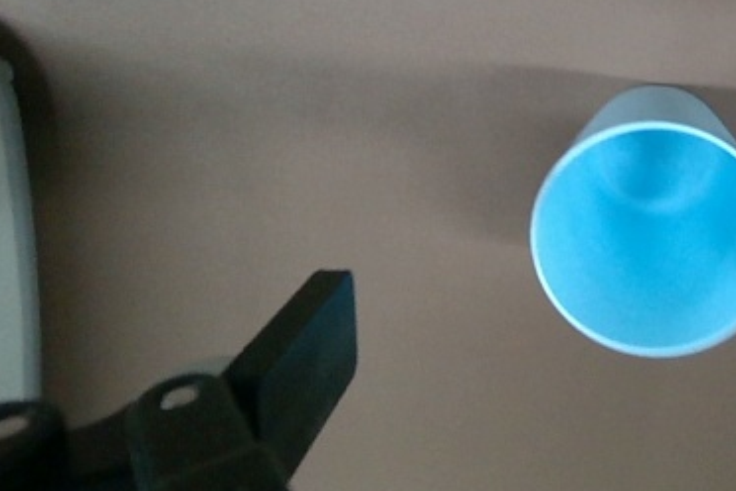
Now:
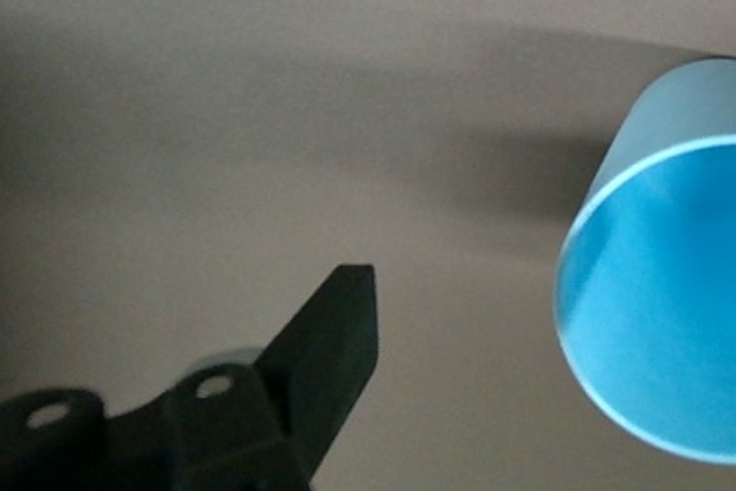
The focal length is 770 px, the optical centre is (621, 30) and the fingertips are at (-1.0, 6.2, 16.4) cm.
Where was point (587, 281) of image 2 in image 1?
[547, 232]
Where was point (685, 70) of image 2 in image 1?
[629, 94]
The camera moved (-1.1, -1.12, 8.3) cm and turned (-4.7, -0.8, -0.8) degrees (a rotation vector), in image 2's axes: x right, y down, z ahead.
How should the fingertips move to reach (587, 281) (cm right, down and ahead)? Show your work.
In image 1: (547, 232)
Lens distortion: small
With the camera's turn undone = (547, 232) rotated by (4.7, 0.8, 0.8) degrees = (557, 165)
Disparity in y = 165 - 281 = -116 px
Pixels from centre = 165 - 30 = 135 px
Depth = (focal length × move down - pixels from centre × move ahead) / disparity = (770 × (-1.12) - 135 × 8.3) / (-116) = (-862.4 - 1120.5) / (-116) = -1982.9 / (-116) = 17.1 cm
Right of the camera = (x - centre x) × depth / focal length = (587 - 621) × 17.1 / 770 = -0.8 cm
Down from the camera = (y - centre y) × depth / focal length = (281 - 30) × 17.1 / 770 = 5.6 cm
From the fingertips = (right, down, depth) - fingertips = (-0.8, 5.6, 17.1) - (-1.0, 6.2, 16.4) = (0.2, -0.6, 0.7) cm
Between the fingers? maybe
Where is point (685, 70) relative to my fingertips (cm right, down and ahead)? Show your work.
In image 1: (629, 94)
Lens distortion: small
With the camera's turn undone = (629, 94) rotated by (4.7, 0.8, 0.8) degrees = (639, 31)
Disparity in x = 639 - 685 = -46 px
Pixels from centre = 639 - 621 = 18 px
Depth = (focal length × move right - pixels from centre × move ahead) / disparity = (770 × (-1.1) - 18 × 8.3) / (-46) = (-847 - 149.4) / (-46) = -996.4 / (-46) = 21.7 cm
Right of the camera = (x - centre x) × depth / focal length = (685 - 621) × 21.7 / 770 = 1.8 cm
Down from the camera = (y - centre y) × depth / focal length = (70 - 30) × 21.7 / 770 = 1.1 cm
From the fingertips = (right, down, depth) - fingertips = (1.8, 1.1, 21.7) - (-1.0, 6.2, 16.4) = (2.8, -5.1, 5.3) cm
Between the fingers? no
